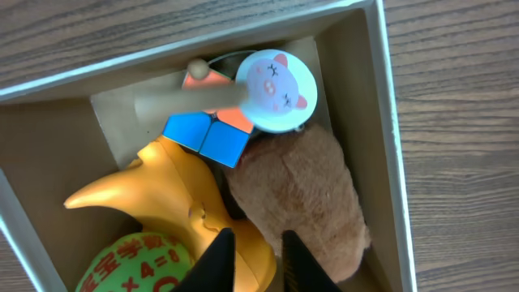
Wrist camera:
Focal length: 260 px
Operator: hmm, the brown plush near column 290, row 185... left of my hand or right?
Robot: Looks like right.
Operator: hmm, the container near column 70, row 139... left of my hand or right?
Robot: Looks like left.
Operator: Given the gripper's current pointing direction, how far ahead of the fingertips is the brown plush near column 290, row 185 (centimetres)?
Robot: I'd say 5.1 cm.
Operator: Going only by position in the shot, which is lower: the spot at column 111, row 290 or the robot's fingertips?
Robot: The spot at column 111, row 290 is lower in the shot.
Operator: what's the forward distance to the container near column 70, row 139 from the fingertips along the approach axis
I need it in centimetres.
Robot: About 8.5 cm, forward only.
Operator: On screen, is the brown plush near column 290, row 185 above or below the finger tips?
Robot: In the camera image, the brown plush near column 290, row 185 is above the finger tips.
